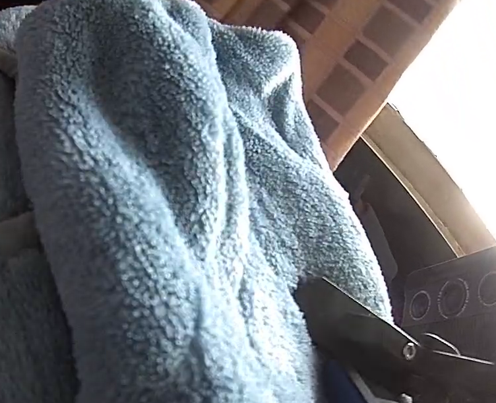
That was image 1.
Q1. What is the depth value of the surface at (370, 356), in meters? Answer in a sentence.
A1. From the viewpoint of this photo, the surface at (370, 356) is 0.113 meters away.

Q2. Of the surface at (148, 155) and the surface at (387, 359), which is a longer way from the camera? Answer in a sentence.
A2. For the surface at (148, 155) versus the surface at (387, 359), the deeper object is the surface at (387, 359).

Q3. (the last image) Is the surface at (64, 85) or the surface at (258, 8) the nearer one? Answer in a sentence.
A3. Measured from the camera, the closer of the surface at (64, 85) and the surface at (258, 8) is the surface at (64, 85).

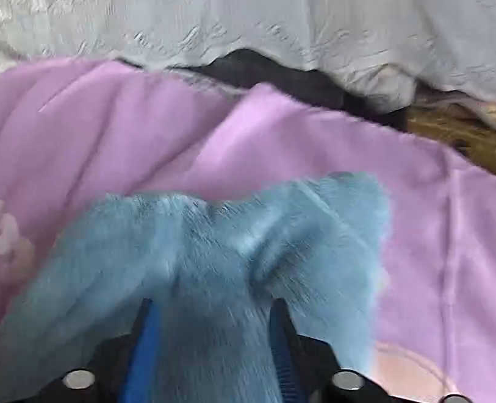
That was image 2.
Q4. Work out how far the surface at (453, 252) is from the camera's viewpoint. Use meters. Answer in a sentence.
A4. The camera is separated from the surface at (453, 252) by 0.268 meters.

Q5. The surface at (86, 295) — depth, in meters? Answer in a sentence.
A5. The distance from the camera to the surface at (86, 295) is 0.128 meters.

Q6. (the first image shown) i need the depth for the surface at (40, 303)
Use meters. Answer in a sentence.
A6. Relative to the camera, the surface at (40, 303) sits at a depth of 0.058 meters.

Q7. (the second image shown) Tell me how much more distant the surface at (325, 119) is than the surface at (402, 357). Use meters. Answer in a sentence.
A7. Seen from the camera, the surface at (325, 119) lies further off than the surface at (402, 357) by about 0.196 meters.

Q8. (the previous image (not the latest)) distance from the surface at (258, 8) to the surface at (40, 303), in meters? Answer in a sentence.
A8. Measured point to point, the surface at (258, 8) and the surface at (40, 303) are 0.430 meters apart.

